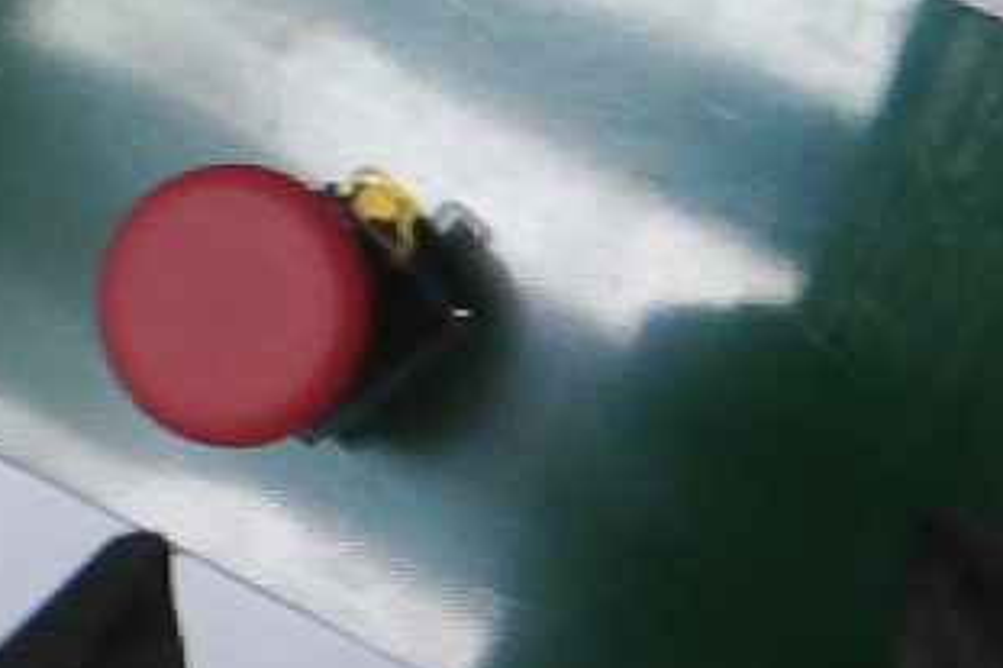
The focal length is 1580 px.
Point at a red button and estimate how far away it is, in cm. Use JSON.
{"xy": [233, 272], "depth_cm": 21.4}
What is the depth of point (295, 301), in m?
0.212
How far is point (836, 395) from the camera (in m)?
0.273
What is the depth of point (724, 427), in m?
0.275
